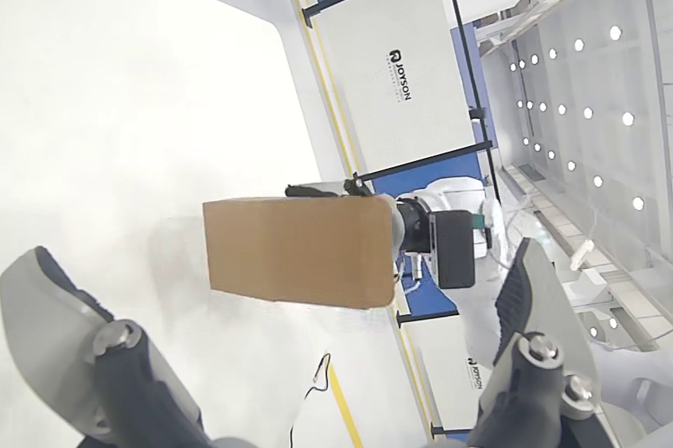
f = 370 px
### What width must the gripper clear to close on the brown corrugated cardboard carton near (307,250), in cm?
8.4 cm.

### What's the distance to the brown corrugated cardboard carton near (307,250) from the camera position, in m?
0.292 m.

